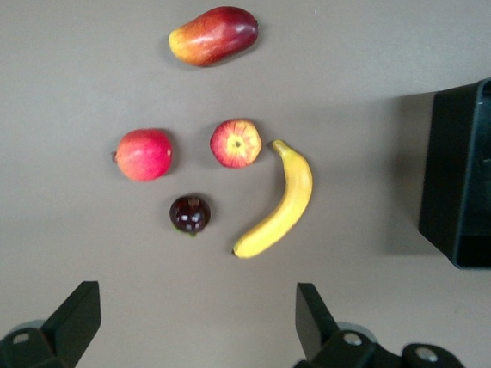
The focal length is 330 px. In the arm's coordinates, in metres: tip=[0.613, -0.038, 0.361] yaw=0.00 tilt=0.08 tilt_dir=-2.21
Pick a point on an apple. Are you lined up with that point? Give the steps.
Apple: pixel (236, 142)
Where the gripper would land: (223, 177)
Error right in the picture ~ 0.020 m
Error up in the picture ~ 0.059 m
Picture right, in the arm's axes = (cos(yaw), sin(yaw)) = (cos(0.00), sin(0.00)) = (1.000, 0.000)
Picture up, in the arm's axes = (-sin(yaw), cos(yaw)) = (0.000, 1.000)
Move = error right * picture right + error up * picture up = 0.020 * (1.000, 0.000) + 0.059 * (0.000, 1.000) = (0.020, 0.059) m
New position = tip + move = (0.613, -0.038) + (0.020, 0.059) = (0.633, 0.021) m
Distance to move = sqrt(0.020**2 + 0.059**2) = 0.062 m
Lined up (within 0.02 m)? 0.062 >= 0.02, so no
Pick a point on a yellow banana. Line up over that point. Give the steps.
Yellow banana: pixel (273, 226)
Where the gripper would land: (223, 177)
Error right in the picture ~ 0.075 m
Error up in the picture ~ -0.069 m
Picture right, in the arm's axes = (cos(yaw), sin(yaw)) = (cos(0.00), sin(0.00)) = (1.000, 0.000)
Picture up, in the arm's axes = (-sin(yaw), cos(yaw)) = (0.000, 1.000)
Move = error right * picture right + error up * picture up = 0.075 * (1.000, 0.000) + (-0.069) * (0.000, 1.000) = (0.075, -0.069) m
New position = tip + move = (0.613, -0.038) + (0.075, -0.069) = (0.688, -0.107) m
Distance to move = sqrt(0.075**2 + (-0.069)**2) = 0.102 m
Lined up already (within 0.02 m)? 0.102 >= 0.02, so no
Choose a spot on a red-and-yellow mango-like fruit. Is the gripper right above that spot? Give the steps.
Red-and-yellow mango-like fruit: pixel (222, 32)
Where the gripper would land: (223, 177)
Error right in the picture ~ 0.003 m
Error up in the picture ~ 0.203 m
Picture right, in the arm's axes = (cos(yaw), sin(yaw)) = (cos(0.00), sin(0.00)) = (1.000, 0.000)
Picture up, in the arm's axes = (-sin(yaw), cos(yaw)) = (0.000, 1.000)
Move = error right * picture right + error up * picture up = 0.003 * (1.000, 0.000) + 0.203 * (0.000, 1.000) = (0.003, 0.203) m
New position = tip + move = (0.613, -0.038) + (0.003, 0.203) = (0.616, 0.165) m
Distance to move = sqrt(0.003**2 + 0.203**2) = 0.203 m
Lined up (within 0.02 m)? 0.203 >= 0.02, so no
